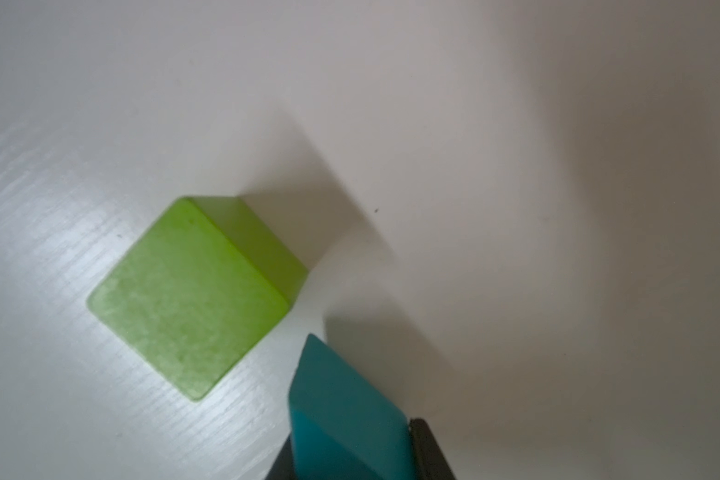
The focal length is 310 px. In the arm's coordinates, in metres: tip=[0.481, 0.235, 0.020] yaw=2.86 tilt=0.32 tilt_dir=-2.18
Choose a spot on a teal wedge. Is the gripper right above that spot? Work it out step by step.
Teal wedge: pixel (348, 423)
Where the gripper would land: (354, 442)
Offset right in the image ≈ -0.004 m
Offset up in the image ≈ 0.020 m
Image right, in the arm's axes = (cos(yaw), sin(yaw)) = (cos(2.86), sin(2.86)) = (-0.961, 0.278)
Image up, in the arm's axes = (-sin(yaw), cos(yaw)) = (-0.278, -0.961)
Move = offset right * image right + offset up * image up = -0.004 * (-0.961, 0.278) + 0.020 * (-0.278, -0.961) = (-0.002, -0.020) m
Goal = tip + move = (0.481, 0.235) + (-0.002, -0.020) = (0.479, 0.215) m
Length of the move = sqrt((-0.002)^2 + (-0.020)^2) = 0.02010 m
Lined up (within 0.02 m)? 0.02010 >= 0.02, so no
